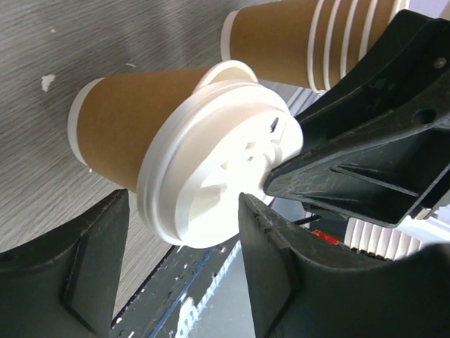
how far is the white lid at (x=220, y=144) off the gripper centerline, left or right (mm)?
right: 15 mm

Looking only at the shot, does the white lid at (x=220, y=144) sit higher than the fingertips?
yes

